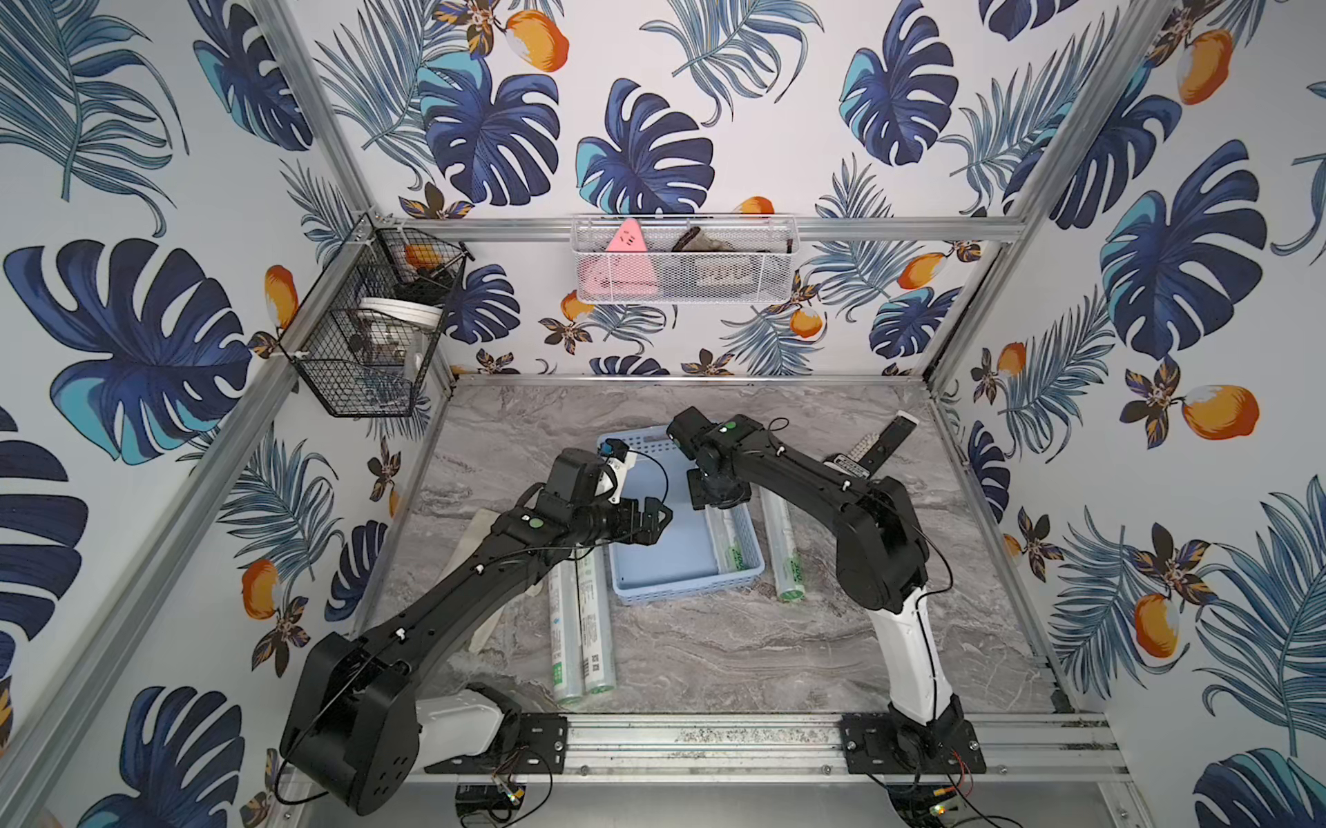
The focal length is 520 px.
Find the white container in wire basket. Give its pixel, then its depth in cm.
(410, 334), 81.8 cm
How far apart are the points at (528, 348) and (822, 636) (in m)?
0.888
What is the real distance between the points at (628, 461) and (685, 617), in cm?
31.5
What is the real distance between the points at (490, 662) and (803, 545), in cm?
58.3
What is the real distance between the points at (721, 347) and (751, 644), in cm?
66.4
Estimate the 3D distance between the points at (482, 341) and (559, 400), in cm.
22.7
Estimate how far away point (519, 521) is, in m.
0.600
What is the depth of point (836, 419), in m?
1.170
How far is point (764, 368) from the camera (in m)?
1.275
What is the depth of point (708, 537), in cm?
95.4
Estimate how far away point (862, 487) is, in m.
0.584
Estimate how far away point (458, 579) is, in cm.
51.3
